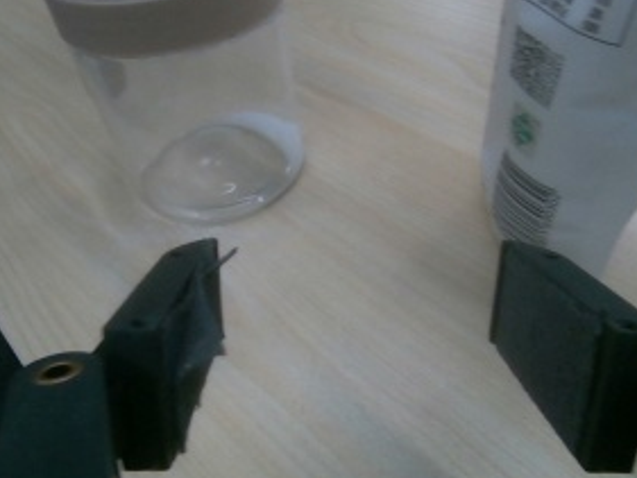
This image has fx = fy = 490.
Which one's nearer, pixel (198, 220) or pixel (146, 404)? pixel (146, 404)
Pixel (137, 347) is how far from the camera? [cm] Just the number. 6.6
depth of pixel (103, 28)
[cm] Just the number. 14.5
